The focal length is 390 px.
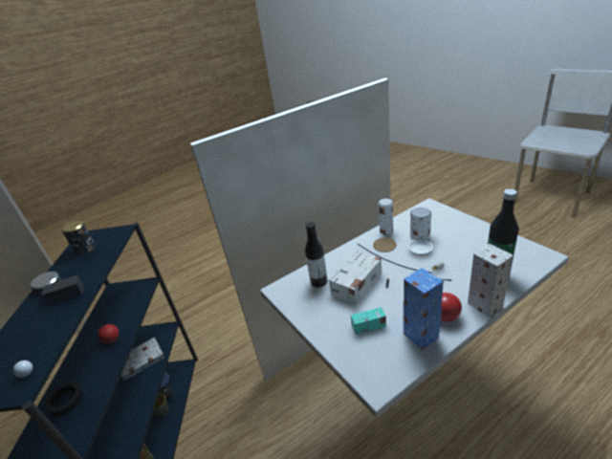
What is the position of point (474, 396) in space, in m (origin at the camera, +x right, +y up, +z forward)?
(0.732, -0.723, 1.695)

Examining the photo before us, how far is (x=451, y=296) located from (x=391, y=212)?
443 millimetres

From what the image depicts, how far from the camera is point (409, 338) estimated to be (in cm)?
106.5

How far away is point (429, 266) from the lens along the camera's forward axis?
130.6 cm

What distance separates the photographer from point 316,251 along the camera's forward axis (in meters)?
1.216

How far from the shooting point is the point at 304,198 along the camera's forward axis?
1.591 metres

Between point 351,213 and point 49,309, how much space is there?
119.8 cm

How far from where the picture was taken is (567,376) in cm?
171.4

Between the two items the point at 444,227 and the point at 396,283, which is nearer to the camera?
the point at 396,283

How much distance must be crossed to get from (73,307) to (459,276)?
1208mm

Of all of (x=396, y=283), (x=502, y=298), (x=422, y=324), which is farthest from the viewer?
(x=396, y=283)

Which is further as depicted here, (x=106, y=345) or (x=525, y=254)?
(x=106, y=345)

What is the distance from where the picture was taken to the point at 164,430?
174.0 cm

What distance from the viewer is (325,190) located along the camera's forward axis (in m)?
1.640

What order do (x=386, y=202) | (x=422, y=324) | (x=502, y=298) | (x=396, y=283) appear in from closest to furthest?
1. (x=422, y=324)
2. (x=502, y=298)
3. (x=396, y=283)
4. (x=386, y=202)

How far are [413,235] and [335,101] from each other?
585 millimetres

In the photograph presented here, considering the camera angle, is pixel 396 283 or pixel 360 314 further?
pixel 396 283

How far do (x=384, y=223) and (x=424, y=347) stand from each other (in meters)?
0.537

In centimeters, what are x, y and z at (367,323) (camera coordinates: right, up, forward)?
(17.2, -26.3, 109.2)

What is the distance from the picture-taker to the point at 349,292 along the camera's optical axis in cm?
118.7

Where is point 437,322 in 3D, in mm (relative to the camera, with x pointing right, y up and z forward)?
(342, -243, 1018)

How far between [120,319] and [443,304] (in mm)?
1214

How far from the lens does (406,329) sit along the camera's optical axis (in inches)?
41.65
